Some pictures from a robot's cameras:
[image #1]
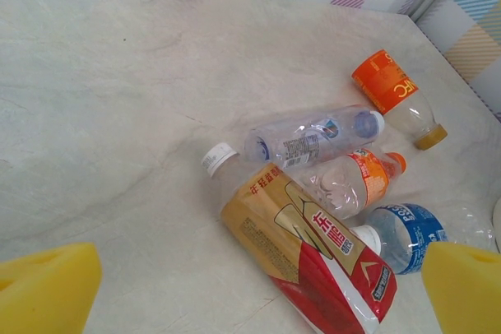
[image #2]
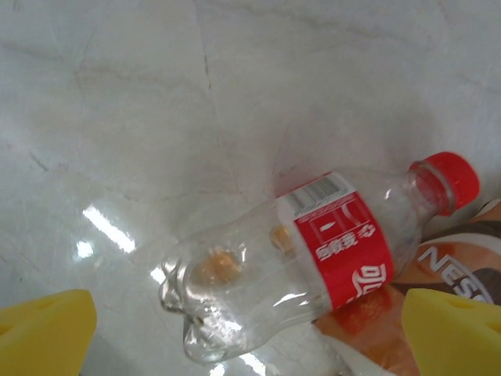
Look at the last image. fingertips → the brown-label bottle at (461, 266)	121 mm
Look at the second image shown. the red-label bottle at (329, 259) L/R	right
